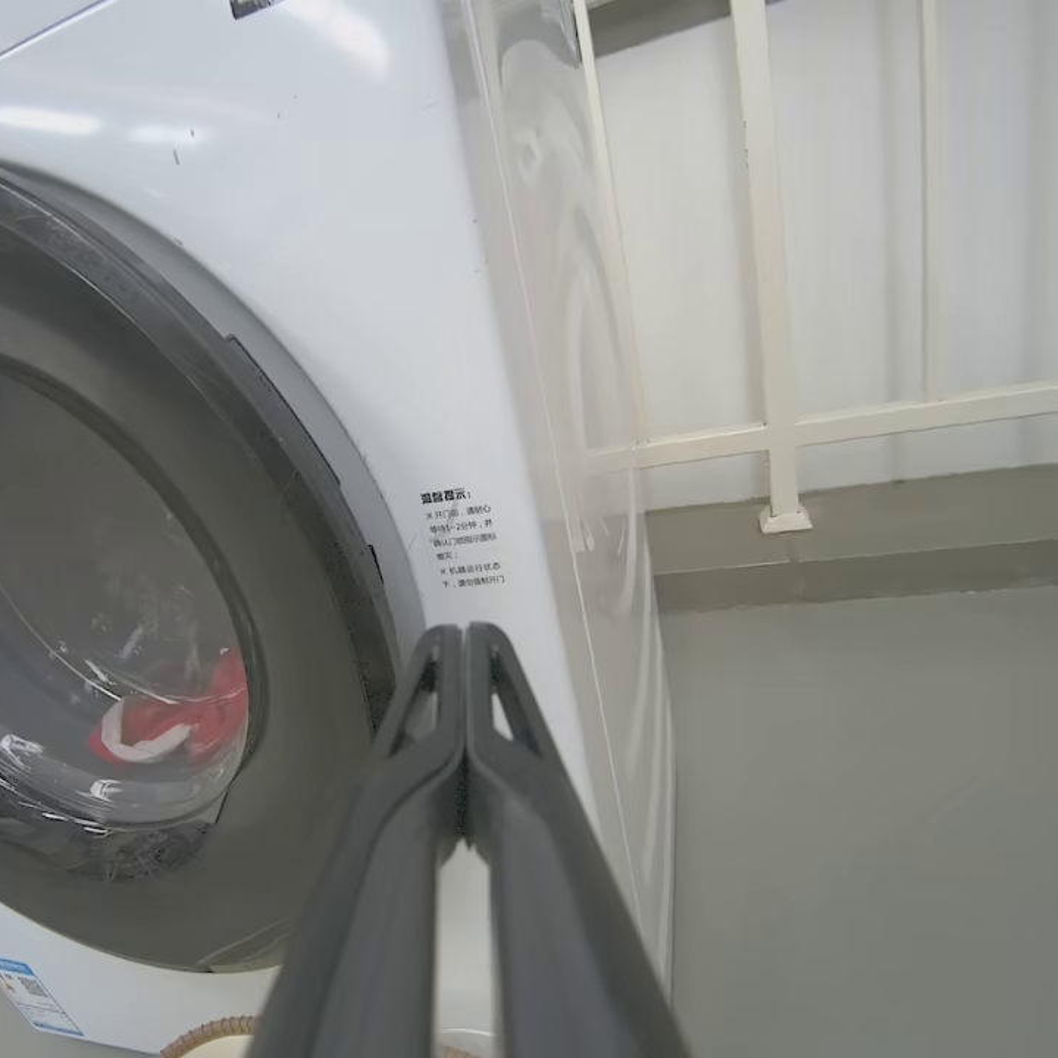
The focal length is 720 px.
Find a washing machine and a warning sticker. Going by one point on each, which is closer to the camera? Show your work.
Washing machine: pixel (85, 299), depth ≈ 26.6 cm
Warning sticker: pixel (459, 516), depth ≈ 31.3 cm
Compare the depths: 26.6 < 31.3
Closer: washing machine
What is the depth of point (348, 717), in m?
0.325
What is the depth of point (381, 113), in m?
0.252
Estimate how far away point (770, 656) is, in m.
1.040
